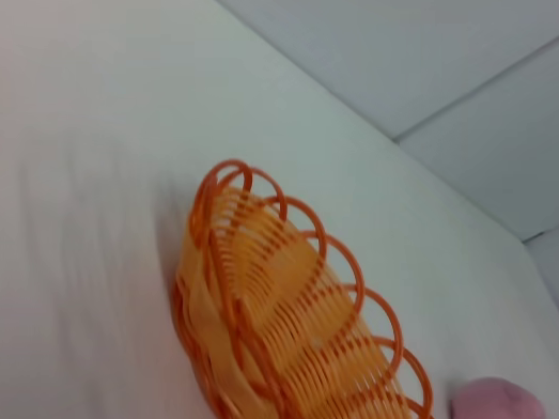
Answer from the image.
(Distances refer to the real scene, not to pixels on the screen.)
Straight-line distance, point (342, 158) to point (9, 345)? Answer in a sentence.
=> A straight line from point (342, 158) to point (9, 345) would be 348 mm long.
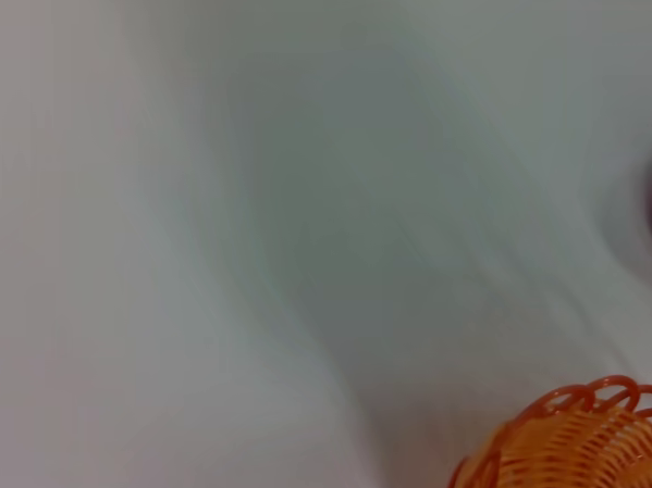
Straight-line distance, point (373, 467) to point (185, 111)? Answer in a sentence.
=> A straight line from point (373, 467) to point (185, 111) would be 164 mm long.
